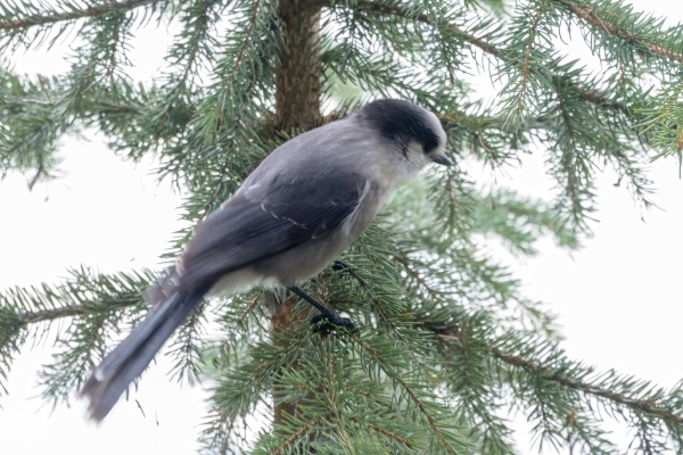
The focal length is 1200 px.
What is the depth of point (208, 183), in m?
0.709
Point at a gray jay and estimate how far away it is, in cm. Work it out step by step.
Location: (282, 225)
Opposite edges: (81, 393), (429, 113)
Size in pixels = √((429 - 81)² + (393 - 113)²) = 447 px
Actual size ≈ 26.5 cm
Distance = focal length · actual size / size in pixels = 1200 · 26.5 / 447 = 71.1 cm
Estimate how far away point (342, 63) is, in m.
0.720
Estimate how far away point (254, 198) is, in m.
0.696
